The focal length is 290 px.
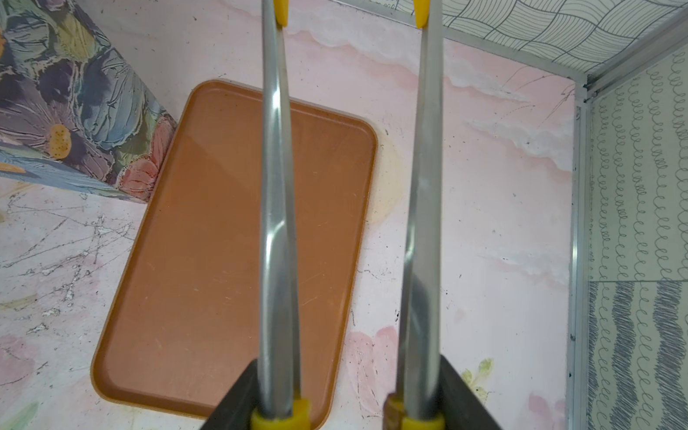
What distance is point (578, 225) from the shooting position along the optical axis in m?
0.454

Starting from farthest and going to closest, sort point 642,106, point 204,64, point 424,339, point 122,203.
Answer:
point 642,106 > point 204,64 > point 122,203 > point 424,339

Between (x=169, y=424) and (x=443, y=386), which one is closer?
(x=443, y=386)

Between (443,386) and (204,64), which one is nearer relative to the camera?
(443,386)

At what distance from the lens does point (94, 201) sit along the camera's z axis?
367 mm

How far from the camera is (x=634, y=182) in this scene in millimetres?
448

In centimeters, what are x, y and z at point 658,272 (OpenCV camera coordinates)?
(41.9, 7.1, 39.2)

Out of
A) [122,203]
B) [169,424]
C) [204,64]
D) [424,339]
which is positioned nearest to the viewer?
[424,339]

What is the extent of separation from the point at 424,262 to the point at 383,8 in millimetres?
534

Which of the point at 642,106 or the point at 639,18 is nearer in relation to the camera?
the point at 639,18

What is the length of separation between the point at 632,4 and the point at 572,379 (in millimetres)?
496

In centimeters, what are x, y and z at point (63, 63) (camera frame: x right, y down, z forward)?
(-21.6, -10.9, 22.3)

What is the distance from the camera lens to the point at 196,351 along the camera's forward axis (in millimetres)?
348

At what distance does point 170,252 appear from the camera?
364 mm

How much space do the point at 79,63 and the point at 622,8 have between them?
0.659 meters

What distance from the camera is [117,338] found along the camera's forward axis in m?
0.341

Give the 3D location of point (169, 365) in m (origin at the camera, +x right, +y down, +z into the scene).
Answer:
(-0.200, 0.160, 0.342)

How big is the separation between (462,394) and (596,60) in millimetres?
649

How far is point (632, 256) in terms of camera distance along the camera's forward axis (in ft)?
1.405

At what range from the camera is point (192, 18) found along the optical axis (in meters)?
0.430

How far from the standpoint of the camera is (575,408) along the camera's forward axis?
1.333 feet

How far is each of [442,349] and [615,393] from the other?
260mm

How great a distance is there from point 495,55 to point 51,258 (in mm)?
691
